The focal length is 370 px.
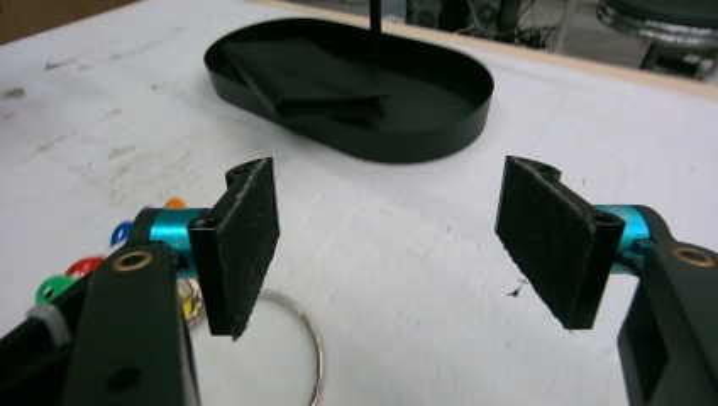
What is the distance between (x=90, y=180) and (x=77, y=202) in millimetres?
24

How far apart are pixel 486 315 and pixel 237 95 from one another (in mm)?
277

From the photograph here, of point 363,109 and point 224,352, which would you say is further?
point 363,109

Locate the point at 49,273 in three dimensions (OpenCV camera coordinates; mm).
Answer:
(-188, 43, 223)

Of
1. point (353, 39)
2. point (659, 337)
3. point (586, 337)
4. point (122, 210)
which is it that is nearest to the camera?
point (659, 337)

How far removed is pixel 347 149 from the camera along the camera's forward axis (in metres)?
0.28

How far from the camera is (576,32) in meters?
1.93

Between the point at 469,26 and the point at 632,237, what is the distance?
5.943 ft

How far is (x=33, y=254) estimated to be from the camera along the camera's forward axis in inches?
9.22

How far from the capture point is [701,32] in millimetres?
747

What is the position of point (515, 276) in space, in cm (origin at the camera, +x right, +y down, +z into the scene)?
(8.7, 4.1, 20.3)

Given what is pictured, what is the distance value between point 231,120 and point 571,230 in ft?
1.03

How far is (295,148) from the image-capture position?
0.30 meters

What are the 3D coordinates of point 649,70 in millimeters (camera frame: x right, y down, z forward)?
(761, -347, 956)

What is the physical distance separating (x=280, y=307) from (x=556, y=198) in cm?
15.4

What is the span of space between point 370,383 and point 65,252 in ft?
0.69

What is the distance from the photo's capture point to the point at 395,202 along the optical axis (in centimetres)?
24.9

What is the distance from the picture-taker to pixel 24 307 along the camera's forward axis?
207 mm

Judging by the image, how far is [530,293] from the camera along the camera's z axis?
0.19m

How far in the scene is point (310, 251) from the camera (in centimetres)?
22.4

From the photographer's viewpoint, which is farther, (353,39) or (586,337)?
(353,39)

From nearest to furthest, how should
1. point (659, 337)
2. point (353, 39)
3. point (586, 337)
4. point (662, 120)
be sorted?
point (659, 337) → point (586, 337) → point (662, 120) → point (353, 39)

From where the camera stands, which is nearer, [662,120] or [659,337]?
[659,337]
